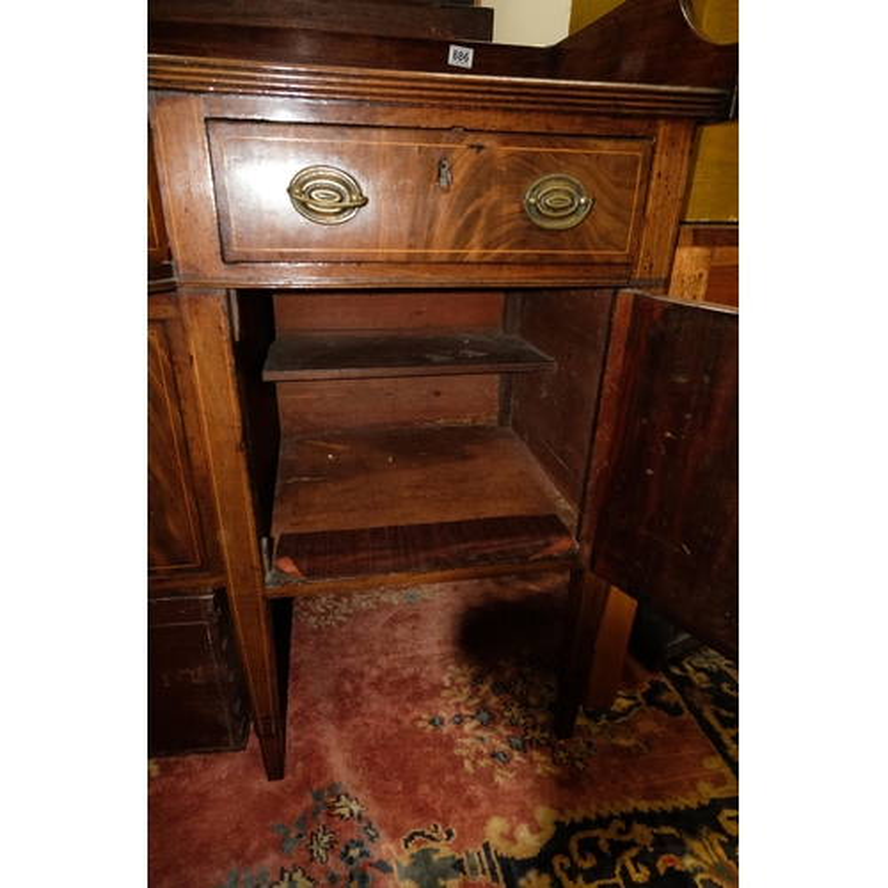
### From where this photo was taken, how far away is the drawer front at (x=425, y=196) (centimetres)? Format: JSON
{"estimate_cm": 67.2}

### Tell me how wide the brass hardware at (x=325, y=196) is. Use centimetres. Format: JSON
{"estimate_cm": 8.1}

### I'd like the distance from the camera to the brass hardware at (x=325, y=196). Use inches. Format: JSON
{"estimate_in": 25.5}

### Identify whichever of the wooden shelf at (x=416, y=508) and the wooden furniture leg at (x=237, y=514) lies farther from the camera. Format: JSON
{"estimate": "wooden shelf"}

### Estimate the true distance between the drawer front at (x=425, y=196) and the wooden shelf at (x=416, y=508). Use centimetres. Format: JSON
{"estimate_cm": 45.4}

